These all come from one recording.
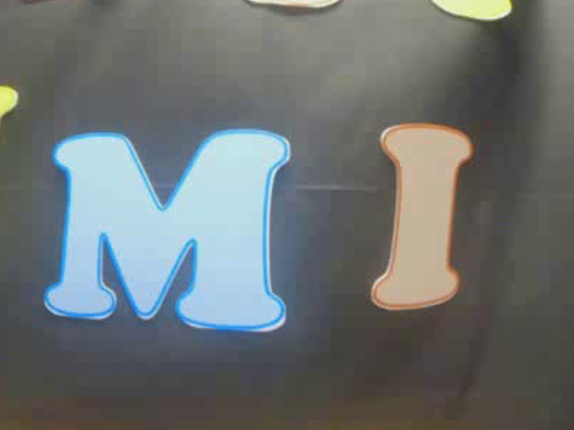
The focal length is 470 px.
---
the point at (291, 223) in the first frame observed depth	67.6 cm
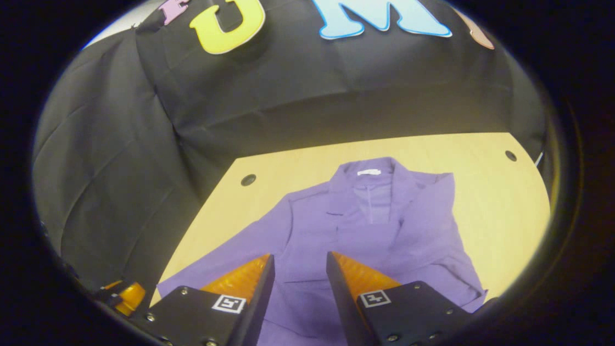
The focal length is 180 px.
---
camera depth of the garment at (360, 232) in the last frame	28.7 cm
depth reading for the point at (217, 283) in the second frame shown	8.1 cm
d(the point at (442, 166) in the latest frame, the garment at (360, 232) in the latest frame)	29.2 cm
